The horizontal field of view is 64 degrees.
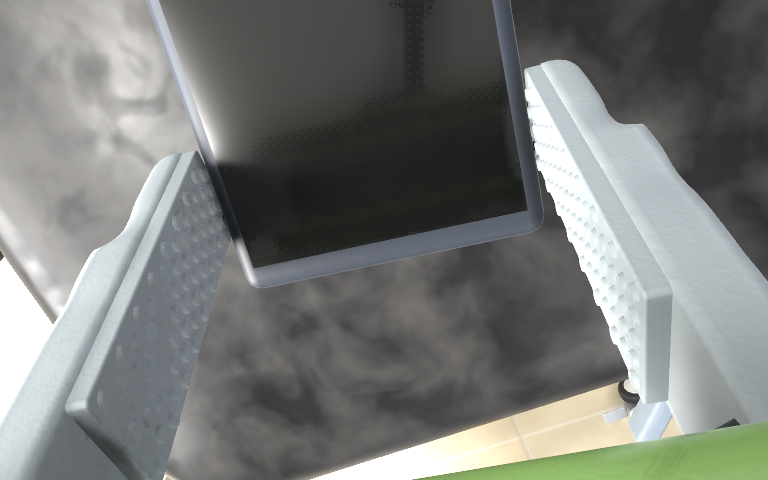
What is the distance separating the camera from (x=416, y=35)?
4.87 inches

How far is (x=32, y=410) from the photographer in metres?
0.083

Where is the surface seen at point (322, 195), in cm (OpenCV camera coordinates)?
(-1.4, -1.0, 13.7)

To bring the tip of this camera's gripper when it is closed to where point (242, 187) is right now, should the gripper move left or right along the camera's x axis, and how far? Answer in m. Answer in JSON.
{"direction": "left", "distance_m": 0.028}

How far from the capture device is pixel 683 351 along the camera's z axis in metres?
0.074

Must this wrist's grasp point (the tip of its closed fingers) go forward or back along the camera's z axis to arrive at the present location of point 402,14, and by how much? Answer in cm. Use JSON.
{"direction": "back", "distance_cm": 2.2}

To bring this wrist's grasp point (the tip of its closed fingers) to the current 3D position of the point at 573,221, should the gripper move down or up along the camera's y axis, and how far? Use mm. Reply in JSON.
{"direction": "down", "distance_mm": 20}

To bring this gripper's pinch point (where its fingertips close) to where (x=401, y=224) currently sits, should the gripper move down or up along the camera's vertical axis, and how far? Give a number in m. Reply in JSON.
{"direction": "down", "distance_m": 0.020}

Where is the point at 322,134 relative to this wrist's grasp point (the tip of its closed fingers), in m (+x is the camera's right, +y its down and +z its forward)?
(-0.009, 0.001, -0.012)

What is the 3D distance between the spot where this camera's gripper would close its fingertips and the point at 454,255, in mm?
207

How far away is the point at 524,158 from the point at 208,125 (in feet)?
0.223

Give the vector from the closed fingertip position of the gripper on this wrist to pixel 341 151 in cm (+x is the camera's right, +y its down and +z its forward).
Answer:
(-0.5, 0.4, -1.1)

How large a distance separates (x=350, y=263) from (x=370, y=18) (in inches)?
2.12

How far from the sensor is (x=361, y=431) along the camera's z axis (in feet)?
1.303

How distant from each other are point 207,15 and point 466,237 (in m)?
0.072

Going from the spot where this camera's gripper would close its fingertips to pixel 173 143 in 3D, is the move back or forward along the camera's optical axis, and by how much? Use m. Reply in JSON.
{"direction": "forward", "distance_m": 0.183}

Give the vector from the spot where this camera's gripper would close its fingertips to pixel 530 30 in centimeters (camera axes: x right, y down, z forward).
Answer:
(7.4, -7.8, 15.4)

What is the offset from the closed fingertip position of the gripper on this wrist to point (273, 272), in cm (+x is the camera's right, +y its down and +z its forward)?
(-2.2, 3.1, 0.1)

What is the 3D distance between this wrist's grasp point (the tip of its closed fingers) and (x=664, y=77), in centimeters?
22.0

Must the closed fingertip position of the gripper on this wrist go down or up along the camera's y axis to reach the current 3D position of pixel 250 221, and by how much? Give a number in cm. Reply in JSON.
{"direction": "down", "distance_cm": 1.9}
